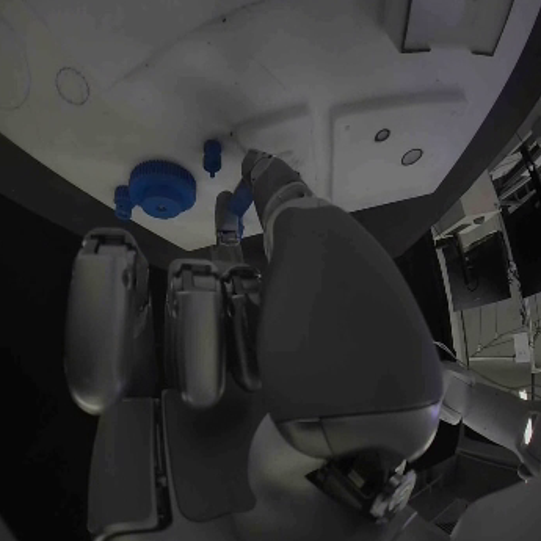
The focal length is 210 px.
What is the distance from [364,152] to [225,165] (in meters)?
0.119

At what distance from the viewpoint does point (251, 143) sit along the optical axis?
134 mm

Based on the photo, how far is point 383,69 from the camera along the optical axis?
0.307 ft

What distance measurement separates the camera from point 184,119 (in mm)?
115

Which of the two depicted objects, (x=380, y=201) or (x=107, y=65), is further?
(x=380, y=201)

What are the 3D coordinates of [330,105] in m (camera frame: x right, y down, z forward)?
(0.041, -0.088, 0.120)

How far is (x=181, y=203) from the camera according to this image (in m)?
0.171

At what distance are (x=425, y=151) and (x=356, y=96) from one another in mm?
98

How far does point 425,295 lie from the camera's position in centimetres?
113.2

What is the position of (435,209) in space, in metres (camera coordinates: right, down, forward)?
(0.293, -0.079, 0.298)

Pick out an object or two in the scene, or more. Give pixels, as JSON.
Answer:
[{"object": "small blue peg", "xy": [236, 207]}]

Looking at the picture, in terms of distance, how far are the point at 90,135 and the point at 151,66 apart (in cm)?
7.2

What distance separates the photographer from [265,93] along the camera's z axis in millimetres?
109

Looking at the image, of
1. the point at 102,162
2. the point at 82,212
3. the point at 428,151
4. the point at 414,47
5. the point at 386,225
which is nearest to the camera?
the point at 414,47

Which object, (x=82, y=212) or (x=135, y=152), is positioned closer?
(x=135, y=152)

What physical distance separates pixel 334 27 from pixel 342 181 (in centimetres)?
12.7

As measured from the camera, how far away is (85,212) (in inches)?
7.20

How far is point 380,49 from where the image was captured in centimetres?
8.2
